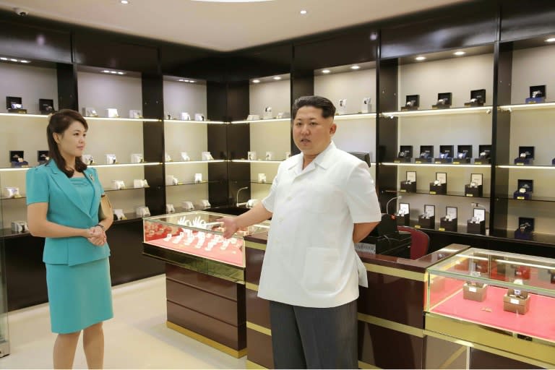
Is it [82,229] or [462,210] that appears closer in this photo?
[82,229]

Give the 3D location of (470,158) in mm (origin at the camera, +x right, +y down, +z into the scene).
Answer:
(1903, -261, 4398)

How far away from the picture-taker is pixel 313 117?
6.41 ft

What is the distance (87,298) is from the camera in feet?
7.93

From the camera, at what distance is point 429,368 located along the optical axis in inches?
85.3

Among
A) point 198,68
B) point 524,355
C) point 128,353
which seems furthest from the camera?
point 198,68

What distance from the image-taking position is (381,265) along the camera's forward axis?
2270mm

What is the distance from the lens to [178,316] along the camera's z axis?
3.78 meters

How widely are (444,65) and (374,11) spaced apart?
3.13 feet

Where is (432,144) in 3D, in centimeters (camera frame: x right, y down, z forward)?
(168, -44, 482)

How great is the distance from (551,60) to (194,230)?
11.5 ft

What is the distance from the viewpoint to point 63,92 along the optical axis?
5.00 m

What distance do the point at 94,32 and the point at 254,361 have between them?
13.5ft

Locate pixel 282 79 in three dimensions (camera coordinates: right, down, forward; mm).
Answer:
(65, -1471, 6184)

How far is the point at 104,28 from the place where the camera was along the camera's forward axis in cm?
509

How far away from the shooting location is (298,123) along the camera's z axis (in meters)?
2.00

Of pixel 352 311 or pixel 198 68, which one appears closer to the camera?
pixel 352 311

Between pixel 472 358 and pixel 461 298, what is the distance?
268mm

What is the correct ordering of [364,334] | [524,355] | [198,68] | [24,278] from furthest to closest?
[198,68] > [24,278] > [364,334] > [524,355]

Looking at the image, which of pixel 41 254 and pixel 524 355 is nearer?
pixel 524 355

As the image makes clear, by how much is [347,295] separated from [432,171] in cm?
326

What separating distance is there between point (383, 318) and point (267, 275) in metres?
0.69

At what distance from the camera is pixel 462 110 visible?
4438mm
